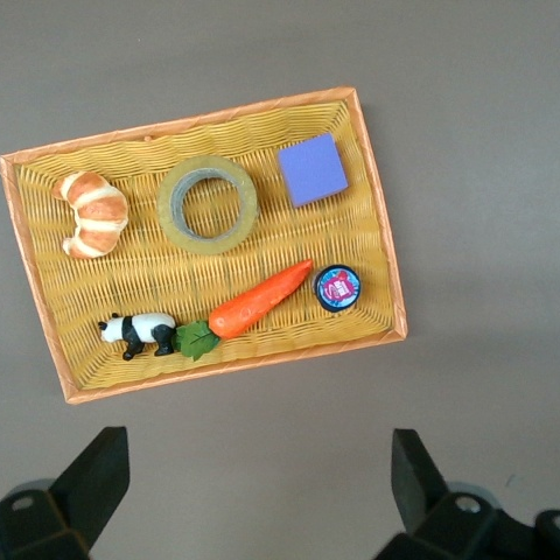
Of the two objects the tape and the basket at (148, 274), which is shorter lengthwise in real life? the tape
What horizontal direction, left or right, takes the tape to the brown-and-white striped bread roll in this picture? left
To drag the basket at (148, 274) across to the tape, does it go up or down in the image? up
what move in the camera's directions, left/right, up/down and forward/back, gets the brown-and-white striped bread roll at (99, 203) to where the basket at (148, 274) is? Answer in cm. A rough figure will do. 4 centimetres right, 8 centimetres down, 5 centimetres forward
